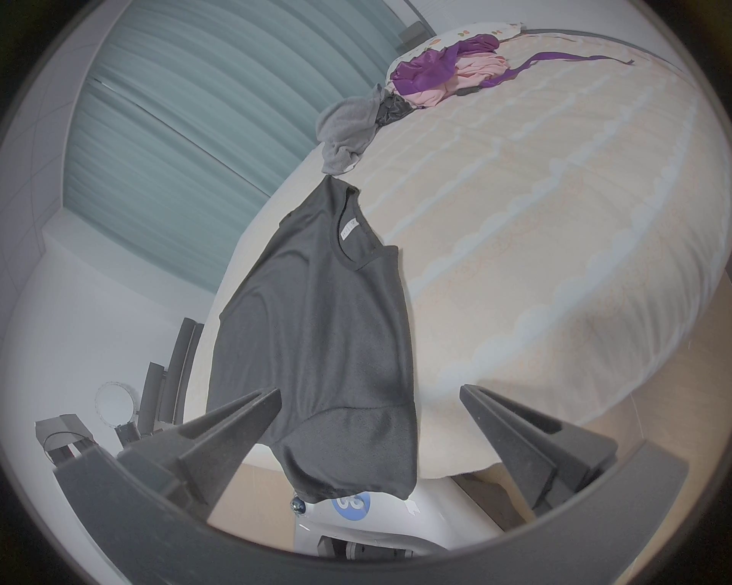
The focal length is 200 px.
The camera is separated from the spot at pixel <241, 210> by 1548 mm.
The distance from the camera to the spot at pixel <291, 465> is 156 mm.
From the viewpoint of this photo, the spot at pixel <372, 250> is 204 mm away.
